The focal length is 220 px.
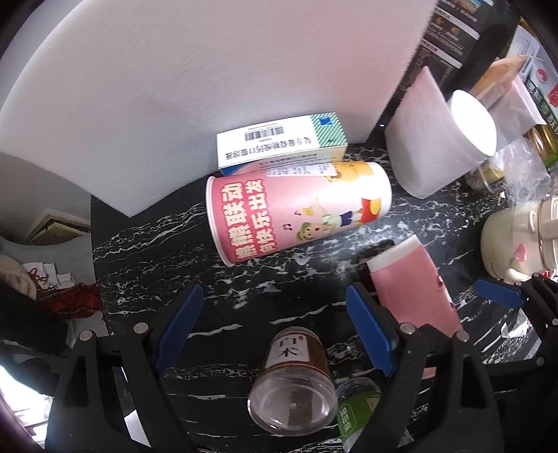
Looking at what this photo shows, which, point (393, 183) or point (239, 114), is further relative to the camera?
point (393, 183)

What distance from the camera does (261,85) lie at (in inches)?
5.63

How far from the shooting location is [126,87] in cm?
10.0

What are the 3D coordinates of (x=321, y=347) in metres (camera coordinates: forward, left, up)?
(0.181, -0.045, -0.121)

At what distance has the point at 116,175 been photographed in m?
0.185

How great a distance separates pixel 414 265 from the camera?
0.163 meters

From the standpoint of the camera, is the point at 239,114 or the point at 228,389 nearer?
the point at 239,114

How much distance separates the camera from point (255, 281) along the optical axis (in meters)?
0.241

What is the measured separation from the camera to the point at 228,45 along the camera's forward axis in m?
0.097

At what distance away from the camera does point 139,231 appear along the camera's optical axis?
269mm

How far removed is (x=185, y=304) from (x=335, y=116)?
0.663ft

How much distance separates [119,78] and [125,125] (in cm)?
5.3

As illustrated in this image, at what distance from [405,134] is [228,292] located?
278 millimetres

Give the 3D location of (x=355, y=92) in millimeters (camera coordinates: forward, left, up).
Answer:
(158, -73, 119)

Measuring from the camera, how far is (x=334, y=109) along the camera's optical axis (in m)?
0.185

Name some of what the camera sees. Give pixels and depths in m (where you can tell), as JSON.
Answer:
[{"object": "green-labelled bottle", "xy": [356, 411]}, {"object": "medicine box", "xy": [279, 143], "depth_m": 0.187}, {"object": "brown-labelled clear jar", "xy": [296, 376]}]

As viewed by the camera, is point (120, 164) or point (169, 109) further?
point (120, 164)

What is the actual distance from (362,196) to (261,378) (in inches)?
6.61
